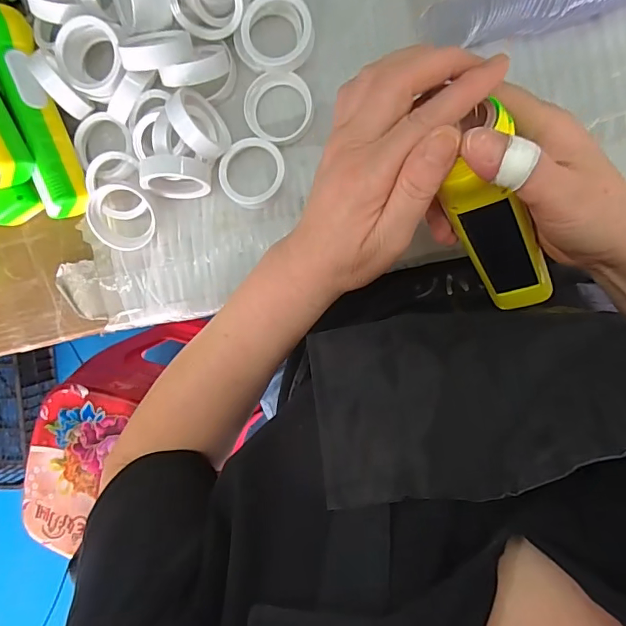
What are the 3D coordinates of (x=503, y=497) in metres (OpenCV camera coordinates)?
(0.072, 0.070, 0.173)

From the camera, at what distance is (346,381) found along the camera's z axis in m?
0.241

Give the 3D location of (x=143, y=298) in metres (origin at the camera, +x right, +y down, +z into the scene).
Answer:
(-0.145, -0.012, 0.392)

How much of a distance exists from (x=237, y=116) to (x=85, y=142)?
0.417 ft

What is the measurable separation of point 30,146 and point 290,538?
1.108ft

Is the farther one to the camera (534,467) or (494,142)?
(494,142)

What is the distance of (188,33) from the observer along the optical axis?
0.328 metres

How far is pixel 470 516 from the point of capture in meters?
0.172

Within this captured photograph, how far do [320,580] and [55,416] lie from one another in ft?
2.142

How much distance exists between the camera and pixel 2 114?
0.335 m

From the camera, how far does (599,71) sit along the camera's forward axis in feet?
1.052

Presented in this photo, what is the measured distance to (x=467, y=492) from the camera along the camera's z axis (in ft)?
0.584

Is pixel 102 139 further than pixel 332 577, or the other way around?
pixel 102 139

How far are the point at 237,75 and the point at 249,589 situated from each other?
0.346m

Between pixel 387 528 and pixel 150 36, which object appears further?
pixel 150 36

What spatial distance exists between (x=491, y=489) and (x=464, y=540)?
0.022 metres

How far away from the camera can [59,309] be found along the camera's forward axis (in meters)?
0.409

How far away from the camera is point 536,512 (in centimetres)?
16.7

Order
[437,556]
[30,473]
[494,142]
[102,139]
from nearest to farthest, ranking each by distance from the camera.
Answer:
[437,556] < [494,142] < [102,139] < [30,473]

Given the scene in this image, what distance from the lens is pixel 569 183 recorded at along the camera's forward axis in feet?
0.725

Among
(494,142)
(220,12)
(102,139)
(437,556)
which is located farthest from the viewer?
(102,139)

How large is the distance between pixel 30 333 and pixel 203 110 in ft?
0.843

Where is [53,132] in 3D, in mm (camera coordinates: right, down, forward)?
(-201, -140, 356)
